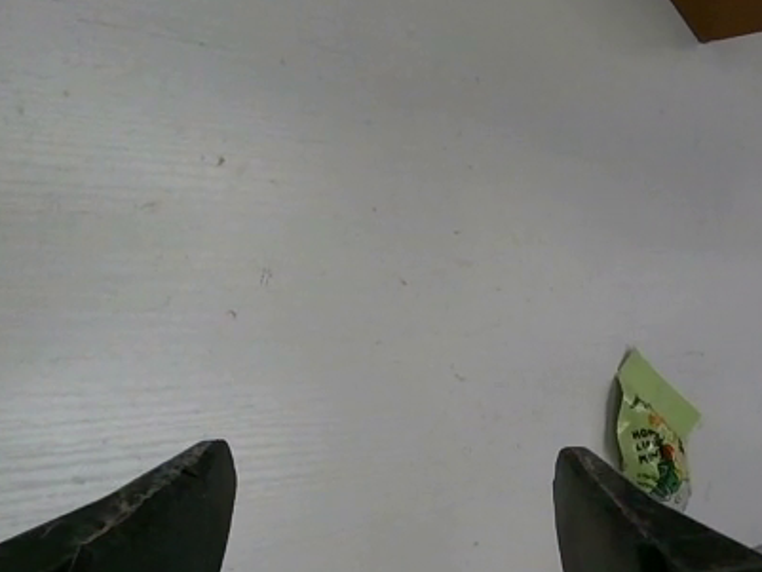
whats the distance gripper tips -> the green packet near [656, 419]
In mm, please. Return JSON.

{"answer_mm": 315}

